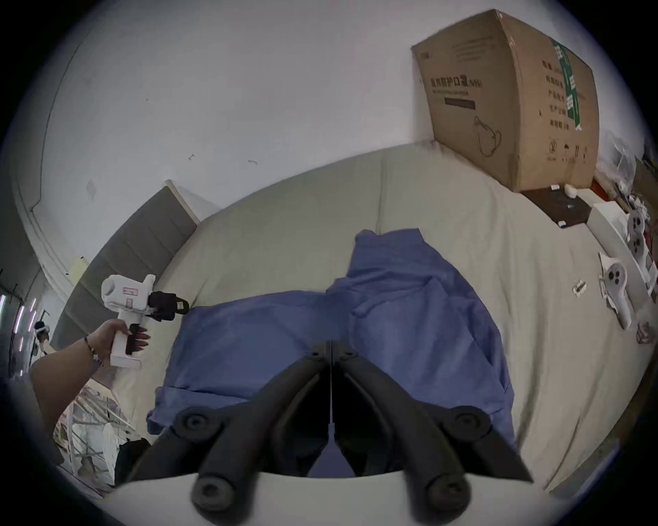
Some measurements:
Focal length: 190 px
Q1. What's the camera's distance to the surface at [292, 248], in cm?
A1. 46.9

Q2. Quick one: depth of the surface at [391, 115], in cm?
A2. 71.2

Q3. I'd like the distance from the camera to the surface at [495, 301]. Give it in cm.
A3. 21.0

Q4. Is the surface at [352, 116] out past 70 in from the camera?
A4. No.

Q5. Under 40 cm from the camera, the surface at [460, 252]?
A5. Yes.

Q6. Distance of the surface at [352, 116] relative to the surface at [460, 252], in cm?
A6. 80.7

